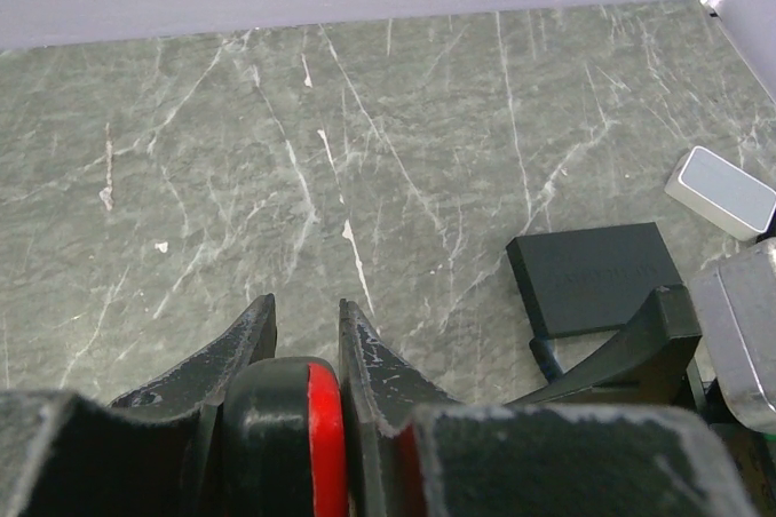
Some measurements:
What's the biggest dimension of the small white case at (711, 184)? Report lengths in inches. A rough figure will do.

4 inches

